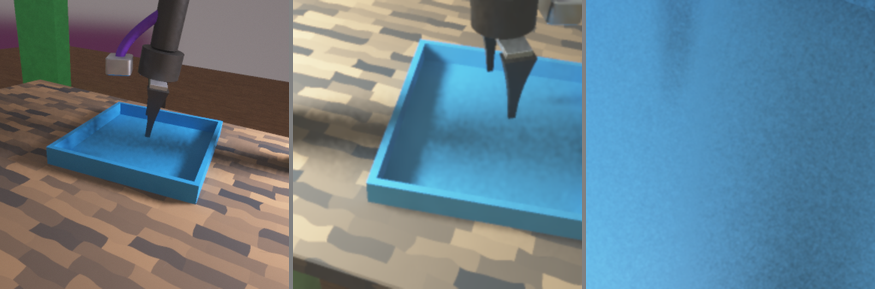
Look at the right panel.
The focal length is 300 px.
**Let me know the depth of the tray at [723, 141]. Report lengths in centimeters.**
12.5 cm

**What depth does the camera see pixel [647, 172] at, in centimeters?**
12.5 cm

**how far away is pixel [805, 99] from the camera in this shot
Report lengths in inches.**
5.0 in

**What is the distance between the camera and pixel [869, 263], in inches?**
5.1 in

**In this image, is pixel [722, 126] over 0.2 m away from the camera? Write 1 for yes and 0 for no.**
0

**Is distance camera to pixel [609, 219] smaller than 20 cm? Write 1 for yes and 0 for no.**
1

